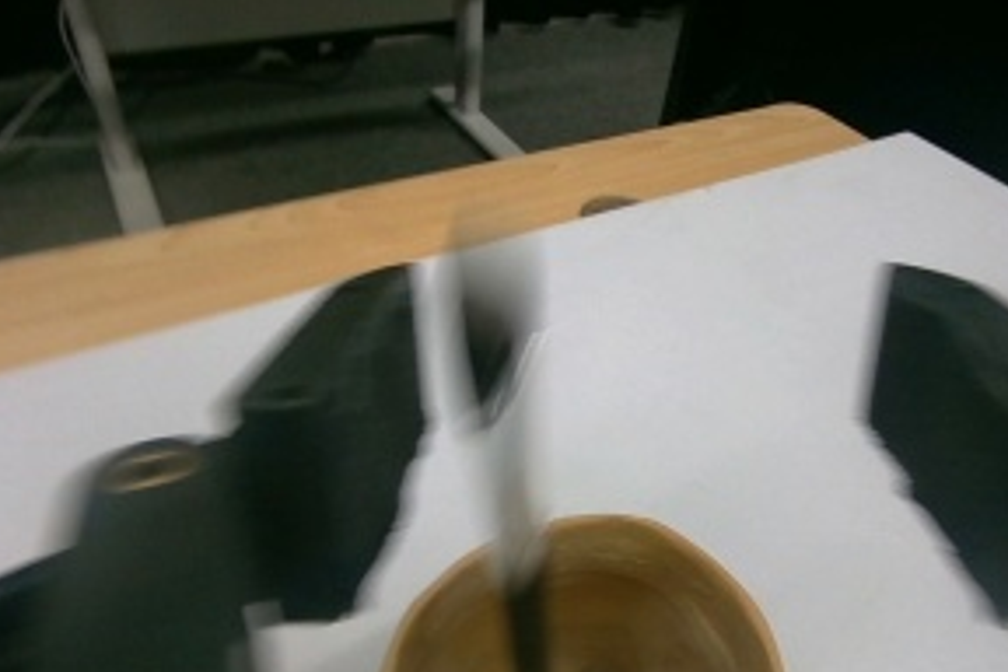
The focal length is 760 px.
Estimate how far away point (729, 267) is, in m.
0.389
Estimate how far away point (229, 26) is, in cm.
145.2
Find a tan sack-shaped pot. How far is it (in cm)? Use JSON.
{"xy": [663, 656], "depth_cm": 18.6}
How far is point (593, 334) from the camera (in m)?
0.336
